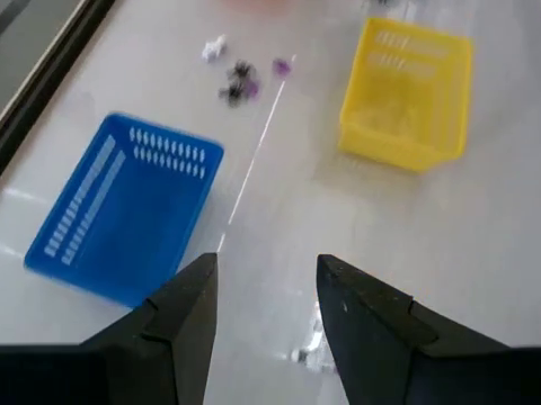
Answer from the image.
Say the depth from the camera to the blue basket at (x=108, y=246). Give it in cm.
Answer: around 33.8 cm
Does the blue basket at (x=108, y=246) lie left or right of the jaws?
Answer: left
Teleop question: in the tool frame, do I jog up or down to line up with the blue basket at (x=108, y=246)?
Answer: down
